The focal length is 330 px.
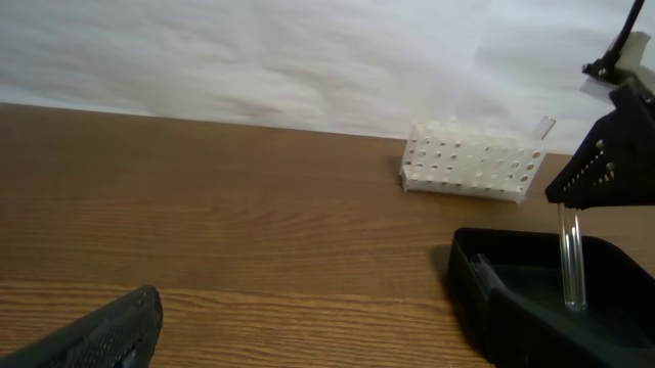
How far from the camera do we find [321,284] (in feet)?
1.036

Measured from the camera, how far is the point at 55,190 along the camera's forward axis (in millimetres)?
395

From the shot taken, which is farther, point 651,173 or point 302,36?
point 302,36

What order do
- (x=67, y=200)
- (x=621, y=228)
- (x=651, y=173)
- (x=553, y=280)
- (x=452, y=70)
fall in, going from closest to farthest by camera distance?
(x=651, y=173) < (x=553, y=280) < (x=67, y=200) < (x=621, y=228) < (x=452, y=70)

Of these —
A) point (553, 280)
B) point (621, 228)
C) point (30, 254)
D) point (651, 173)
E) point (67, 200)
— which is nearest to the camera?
point (651, 173)

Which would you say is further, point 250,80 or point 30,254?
point 250,80

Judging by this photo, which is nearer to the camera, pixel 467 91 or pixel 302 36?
pixel 302 36

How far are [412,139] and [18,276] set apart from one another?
45.0 cm

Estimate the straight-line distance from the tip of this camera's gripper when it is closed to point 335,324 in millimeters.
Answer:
201

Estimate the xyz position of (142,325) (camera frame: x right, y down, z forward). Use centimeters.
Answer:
(-4.8, 3.8, 8.8)

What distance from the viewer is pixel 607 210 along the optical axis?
503mm

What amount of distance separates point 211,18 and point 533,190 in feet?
1.937

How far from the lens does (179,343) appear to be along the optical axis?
0.251 meters

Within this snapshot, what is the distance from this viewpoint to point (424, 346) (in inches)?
10.72

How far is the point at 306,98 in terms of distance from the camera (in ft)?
1.976

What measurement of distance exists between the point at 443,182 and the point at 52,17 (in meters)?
0.668

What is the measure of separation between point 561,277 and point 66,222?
53.8 cm

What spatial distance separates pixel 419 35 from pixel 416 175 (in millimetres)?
249

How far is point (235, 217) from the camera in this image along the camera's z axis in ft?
1.271

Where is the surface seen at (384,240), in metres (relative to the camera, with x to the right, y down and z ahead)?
(0.072, 0.064, 0.382)

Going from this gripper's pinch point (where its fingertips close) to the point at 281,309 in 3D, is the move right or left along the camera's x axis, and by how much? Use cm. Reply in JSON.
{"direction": "left", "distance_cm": 3.5}

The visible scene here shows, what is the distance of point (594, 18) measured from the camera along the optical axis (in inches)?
21.27

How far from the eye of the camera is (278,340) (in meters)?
0.262

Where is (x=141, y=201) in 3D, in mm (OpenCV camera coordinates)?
(-214, 20, 393)

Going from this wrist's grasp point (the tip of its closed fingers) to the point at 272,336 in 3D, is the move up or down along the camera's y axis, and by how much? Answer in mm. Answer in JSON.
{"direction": "down", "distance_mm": 86}

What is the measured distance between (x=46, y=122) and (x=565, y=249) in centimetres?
74.4

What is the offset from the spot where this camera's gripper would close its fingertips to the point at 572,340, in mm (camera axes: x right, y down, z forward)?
(52, -3, -29)
